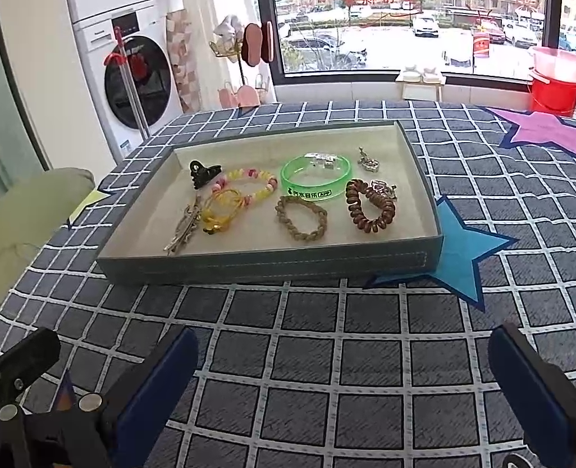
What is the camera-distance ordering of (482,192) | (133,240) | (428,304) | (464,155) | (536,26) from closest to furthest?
(428,304) < (482,192) < (133,240) < (464,155) < (536,26)

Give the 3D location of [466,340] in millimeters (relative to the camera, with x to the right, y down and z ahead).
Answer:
(112, 70, 192)

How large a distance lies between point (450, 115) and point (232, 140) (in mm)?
314

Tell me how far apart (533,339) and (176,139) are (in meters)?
0.547

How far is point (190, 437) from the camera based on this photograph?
0.179 m

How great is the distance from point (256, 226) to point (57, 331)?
219 millimetres

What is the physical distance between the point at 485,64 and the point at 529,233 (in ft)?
6.507

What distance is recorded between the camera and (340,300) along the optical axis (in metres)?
0.239

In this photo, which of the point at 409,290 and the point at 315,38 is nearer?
the point at 409,290

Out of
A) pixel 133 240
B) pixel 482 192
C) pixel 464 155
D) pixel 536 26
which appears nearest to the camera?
pixel 482 192

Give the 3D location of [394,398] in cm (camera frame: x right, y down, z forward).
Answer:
(5.8, 9.6, 17.6)

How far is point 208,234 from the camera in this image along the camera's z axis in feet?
1.047

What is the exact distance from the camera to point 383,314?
22.3 cm

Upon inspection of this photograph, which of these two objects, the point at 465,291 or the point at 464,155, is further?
the point at 464,155

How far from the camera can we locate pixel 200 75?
1909 mm

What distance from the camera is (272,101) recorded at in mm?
2083

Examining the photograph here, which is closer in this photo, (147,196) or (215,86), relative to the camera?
(147,196)

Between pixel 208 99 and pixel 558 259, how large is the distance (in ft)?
6.907

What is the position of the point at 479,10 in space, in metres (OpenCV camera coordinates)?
(1.048, -1.309, 1.456)

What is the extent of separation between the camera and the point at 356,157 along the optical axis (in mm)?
379

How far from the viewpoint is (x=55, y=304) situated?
0.945ft

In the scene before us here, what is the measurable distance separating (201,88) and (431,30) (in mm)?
1431

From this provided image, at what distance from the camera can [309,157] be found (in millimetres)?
373
